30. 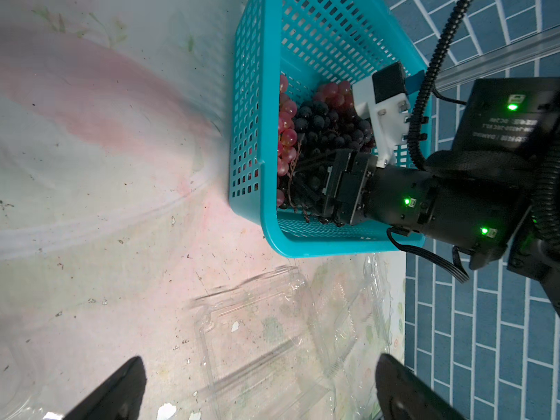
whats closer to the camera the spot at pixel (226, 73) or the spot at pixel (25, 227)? The spot at pixel (25, 227) is nearer the lens.
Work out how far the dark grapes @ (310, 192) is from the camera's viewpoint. The camera is 25.0 cm from the dark grapes @ (310, 192).
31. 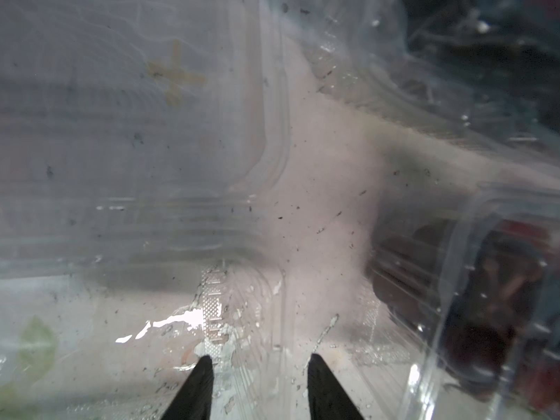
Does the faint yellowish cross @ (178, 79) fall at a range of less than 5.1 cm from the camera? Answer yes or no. No
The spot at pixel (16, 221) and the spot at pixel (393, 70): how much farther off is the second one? The gap is 4.0 cm.
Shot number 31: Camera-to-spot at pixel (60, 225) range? Estimated at 9.5 cm.
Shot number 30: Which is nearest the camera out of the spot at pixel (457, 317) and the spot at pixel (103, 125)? The spot at pixel (103, 125), by the look of it.
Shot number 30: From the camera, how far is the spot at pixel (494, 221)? Estimated at 17.4 cm.
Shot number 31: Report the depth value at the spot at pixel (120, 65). 9.5 cm, roughly.
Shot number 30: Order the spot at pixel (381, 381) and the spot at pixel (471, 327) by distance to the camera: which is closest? The spot at pixel (381, 381), it seems.
